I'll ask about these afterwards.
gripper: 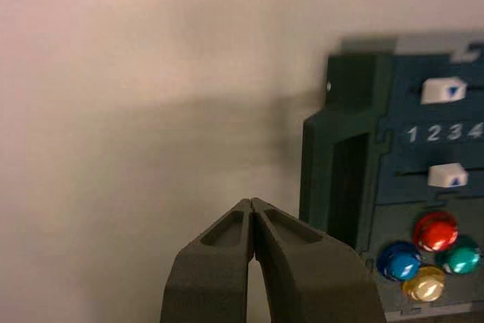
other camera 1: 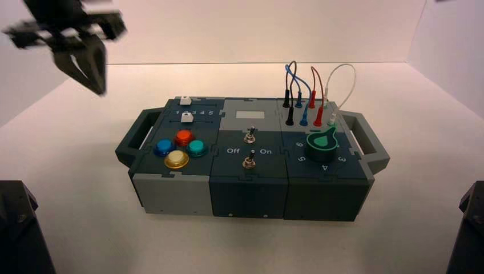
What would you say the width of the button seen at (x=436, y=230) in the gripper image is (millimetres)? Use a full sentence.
Width-wise, the button seen at (x=436, y=230) in the gripper image comes in at 32 millimetres.

